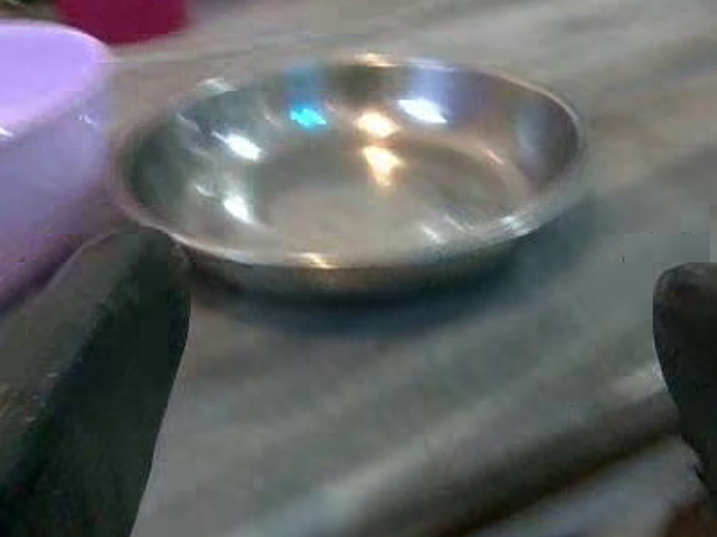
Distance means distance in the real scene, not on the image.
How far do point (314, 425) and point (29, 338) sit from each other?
0.384 ft

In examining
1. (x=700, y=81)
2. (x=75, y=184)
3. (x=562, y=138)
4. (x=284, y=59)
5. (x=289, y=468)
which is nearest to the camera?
(x=289, y=468)

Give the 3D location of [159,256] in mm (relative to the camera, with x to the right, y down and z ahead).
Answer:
(-25, -2, 93)

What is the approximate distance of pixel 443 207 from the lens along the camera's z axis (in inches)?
10.14

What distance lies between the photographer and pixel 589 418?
185 millimetres

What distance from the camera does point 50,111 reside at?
0.19 m

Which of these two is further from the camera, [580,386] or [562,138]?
[562,138]

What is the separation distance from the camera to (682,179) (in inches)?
10.62

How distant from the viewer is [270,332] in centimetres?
21.1

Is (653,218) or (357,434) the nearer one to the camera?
(357,434)

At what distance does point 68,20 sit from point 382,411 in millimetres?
387

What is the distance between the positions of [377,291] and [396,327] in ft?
0.04

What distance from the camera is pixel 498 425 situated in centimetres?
17.9

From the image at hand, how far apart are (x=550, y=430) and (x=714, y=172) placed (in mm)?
150

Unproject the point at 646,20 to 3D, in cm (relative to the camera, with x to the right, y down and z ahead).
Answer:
(18.1, -15.6, 44.2)

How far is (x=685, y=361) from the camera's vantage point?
0.307 ft

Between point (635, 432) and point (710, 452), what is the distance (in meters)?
0.10

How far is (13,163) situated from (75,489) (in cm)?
13.7

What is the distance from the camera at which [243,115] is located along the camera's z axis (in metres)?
0.29

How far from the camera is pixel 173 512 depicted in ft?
0.54

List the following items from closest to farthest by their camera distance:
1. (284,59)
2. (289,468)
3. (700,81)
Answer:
1. (289,468)
2. (700,81)
3. (284,59)

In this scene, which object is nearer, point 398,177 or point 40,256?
point 40,256

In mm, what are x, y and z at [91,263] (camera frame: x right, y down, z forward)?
(-31, -1, 87)
